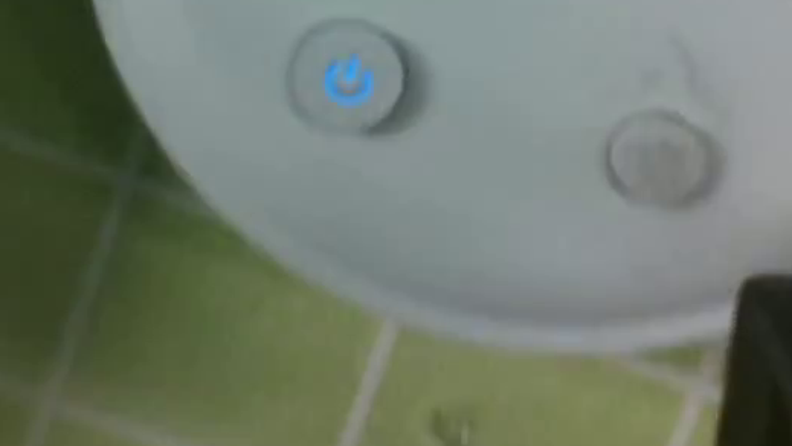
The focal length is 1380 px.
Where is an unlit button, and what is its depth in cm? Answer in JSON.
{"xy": [661, 158], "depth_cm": 19.0}
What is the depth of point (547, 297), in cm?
19.6
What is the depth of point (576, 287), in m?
0.195
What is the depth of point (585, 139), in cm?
19.1
